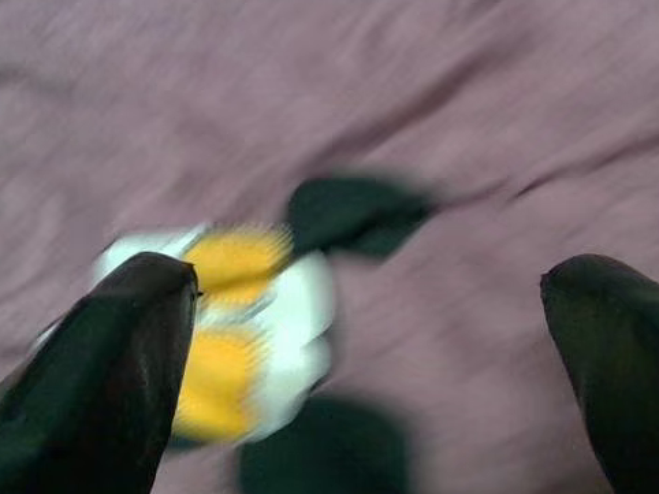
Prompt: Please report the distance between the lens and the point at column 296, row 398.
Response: Roughly 15 cm.

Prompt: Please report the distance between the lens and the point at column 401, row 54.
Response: Roughly 20 cm.

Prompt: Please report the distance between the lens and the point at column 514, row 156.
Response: Roughly 17 cm.

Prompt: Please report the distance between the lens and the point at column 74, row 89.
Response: Roughly 23 cm.

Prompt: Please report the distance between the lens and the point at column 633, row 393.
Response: Roughly 8 cm.

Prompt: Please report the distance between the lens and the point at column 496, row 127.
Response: Roughly 18 cm.

